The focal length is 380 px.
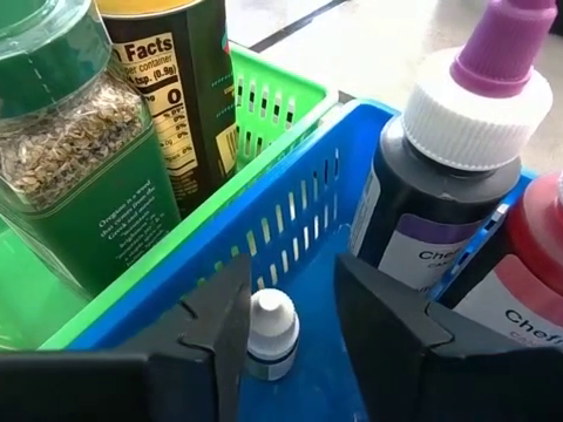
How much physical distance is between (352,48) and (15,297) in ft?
6.514

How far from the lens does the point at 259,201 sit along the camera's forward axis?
0.381 feet

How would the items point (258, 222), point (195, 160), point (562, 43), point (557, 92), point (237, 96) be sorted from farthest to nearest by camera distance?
point (562, 43), point (557, 92), point (237, 96), point (195, 160), point (258, 222)

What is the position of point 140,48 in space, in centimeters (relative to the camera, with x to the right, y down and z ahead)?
(-4.0, -4.6, 10.6)

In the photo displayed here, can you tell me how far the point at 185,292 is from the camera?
105mm

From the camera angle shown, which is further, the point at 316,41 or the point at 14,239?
the point at 316,41

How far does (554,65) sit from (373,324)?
90.73 inches

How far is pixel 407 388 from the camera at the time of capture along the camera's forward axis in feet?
0.219

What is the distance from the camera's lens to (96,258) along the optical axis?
0.109 metres

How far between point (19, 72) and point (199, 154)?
0.269 ft

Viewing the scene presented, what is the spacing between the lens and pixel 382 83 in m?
1.712

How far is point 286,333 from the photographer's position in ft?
0.359

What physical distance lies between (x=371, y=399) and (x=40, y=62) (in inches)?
3.74

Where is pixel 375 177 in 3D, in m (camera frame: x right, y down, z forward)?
(0.025, -0.009, 0.102)

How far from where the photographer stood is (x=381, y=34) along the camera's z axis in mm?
1979

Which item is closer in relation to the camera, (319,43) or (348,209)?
(348,209)

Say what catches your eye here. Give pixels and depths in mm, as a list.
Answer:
- blue bin [278,223]: 132 mm
- small white-capped bottle [272,332]: 107 mm
- spice jar [33,141]: 78 mm
- purple-capped bottle [442,176]: 90 mm

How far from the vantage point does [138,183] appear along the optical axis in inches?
4.26
